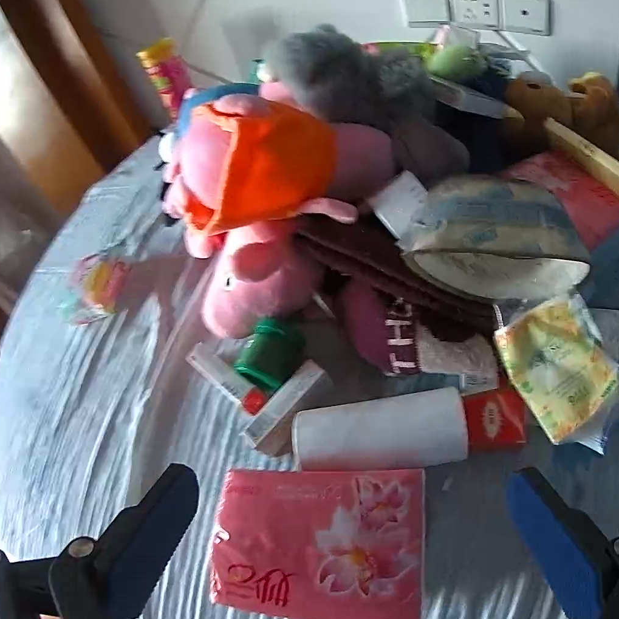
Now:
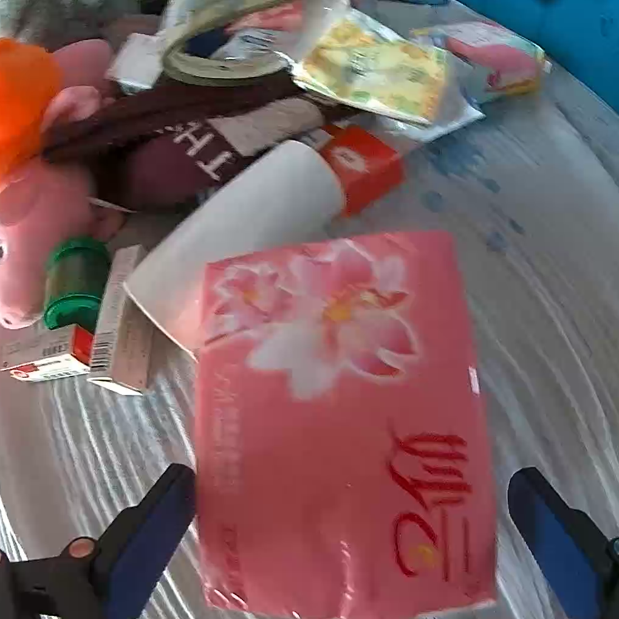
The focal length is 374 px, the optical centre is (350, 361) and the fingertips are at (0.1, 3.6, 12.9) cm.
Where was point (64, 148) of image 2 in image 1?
[309, 245]
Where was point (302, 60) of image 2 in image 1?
[508, 326]
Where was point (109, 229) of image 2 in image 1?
[317, 315]
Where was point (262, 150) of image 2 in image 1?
[437, 375]
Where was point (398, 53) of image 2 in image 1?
[586, 359]
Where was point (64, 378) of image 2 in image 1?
[230, 396]
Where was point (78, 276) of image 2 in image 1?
[273, 359]
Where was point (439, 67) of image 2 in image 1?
[603, 395]
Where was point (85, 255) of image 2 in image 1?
[285, 343]
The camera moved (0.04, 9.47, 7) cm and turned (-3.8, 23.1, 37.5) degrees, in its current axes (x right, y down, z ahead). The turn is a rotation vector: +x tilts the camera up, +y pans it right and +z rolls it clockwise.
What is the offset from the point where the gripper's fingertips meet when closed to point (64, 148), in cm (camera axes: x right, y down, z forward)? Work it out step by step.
Match in image 1: (309, 245)
Lens distortion: too large to triangulate
Estimated depth ≈ 14.3 cm
Right of the camera ≈ -16.9 cm
Down from the camera ≈ -12.5 cm
Offset = (right, down, depth) - fingertips = (-16.9, -12.5, 14.3) - (0.1, 3.6, 12.9) = (-17.0, -16.1, 1.4) cm
Between the fingers? no
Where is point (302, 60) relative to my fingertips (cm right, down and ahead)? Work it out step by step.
Match in image 1: (508, 326)
Lens distortion: too large to triangulate
Estimated depth ≈ 14.4 cm
Right of the camera ≈ -2.5 cm
Down from the camera ≈ -15.4 cm
Offset = (right, down, depth) - fingertips = (-2.5, -15.4, 14.4) - (0.1, 3.6, 12.9) = (-2.6, -19.0, 1.5) cm
Between the fingers? no
